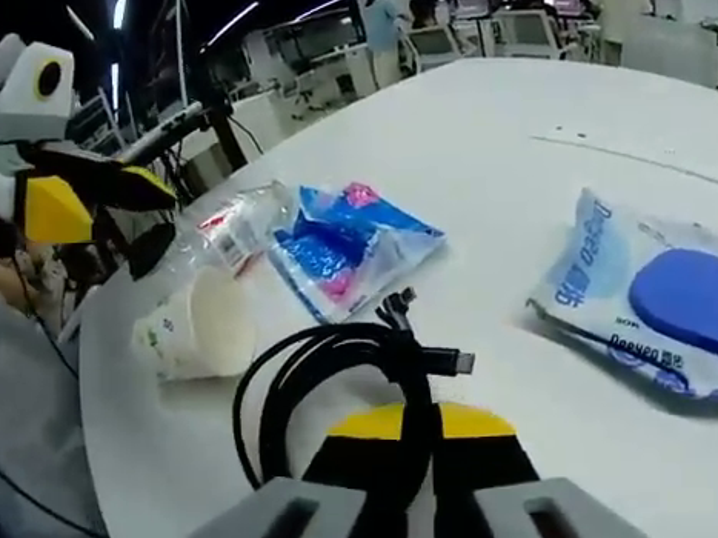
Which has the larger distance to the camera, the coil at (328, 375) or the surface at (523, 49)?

The surface at (523, 49), I'd say.

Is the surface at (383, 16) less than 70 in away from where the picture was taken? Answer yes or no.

No

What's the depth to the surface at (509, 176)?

I'd estimate 10.6 in.

